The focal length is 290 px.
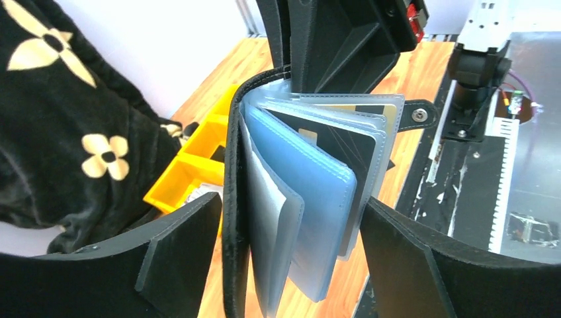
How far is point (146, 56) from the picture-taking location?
0.787m

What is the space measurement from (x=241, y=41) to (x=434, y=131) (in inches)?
30.08

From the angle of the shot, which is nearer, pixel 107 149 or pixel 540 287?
pixel 540 287

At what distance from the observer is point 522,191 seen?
1.474ft

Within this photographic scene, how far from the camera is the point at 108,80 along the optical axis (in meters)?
0.583

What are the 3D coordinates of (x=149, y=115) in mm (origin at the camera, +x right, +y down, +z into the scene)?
(-325, -111, 681)

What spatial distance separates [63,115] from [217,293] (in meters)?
0.399

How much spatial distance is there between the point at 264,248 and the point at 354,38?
11.1 cm

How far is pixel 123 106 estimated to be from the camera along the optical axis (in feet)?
1.928

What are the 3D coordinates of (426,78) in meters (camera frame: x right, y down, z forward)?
(0.325, -0.192, 0.656)

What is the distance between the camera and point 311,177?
0.100m

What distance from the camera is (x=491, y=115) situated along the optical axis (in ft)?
1.797

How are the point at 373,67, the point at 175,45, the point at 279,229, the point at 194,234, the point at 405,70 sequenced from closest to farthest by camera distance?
the point at 279,229
the point at 194,234
the point at 373,67
the point at 405,70
the point at 175,45

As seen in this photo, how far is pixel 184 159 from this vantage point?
0.628m

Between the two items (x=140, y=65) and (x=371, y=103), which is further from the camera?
(x=140, y=65)

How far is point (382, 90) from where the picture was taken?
0.675 meters

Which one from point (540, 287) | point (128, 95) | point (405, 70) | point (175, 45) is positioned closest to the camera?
point (540, 287)

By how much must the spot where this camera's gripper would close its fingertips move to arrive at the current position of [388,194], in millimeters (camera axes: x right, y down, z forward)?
(187, 40, 369)

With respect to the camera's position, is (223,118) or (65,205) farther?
(223,118)

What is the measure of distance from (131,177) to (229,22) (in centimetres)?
69.2

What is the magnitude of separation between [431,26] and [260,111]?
2.764 ft

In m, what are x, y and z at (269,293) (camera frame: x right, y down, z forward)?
(-0.006, 0.049, 0.107)

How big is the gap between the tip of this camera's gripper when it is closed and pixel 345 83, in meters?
0.069

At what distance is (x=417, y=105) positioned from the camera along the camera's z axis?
0.601 feet

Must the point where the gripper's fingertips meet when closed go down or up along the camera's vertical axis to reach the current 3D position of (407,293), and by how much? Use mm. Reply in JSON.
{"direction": "down", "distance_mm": 21}

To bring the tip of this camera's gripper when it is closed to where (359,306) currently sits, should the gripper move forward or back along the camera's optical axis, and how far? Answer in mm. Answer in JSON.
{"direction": "forward", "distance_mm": 280}

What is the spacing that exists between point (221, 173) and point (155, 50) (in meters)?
0.477
